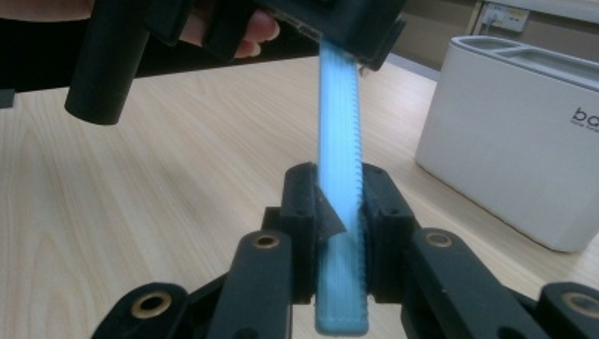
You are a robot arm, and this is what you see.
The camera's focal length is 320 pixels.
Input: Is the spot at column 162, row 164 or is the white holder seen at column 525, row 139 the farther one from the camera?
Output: The spot at column 162, row 164.
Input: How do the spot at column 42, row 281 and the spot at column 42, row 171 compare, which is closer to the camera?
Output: The spot at column 42, row 281.
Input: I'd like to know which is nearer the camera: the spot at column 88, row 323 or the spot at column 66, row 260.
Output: The spot at column 88, row 323.
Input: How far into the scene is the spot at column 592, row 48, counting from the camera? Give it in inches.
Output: ~43.8 inches.
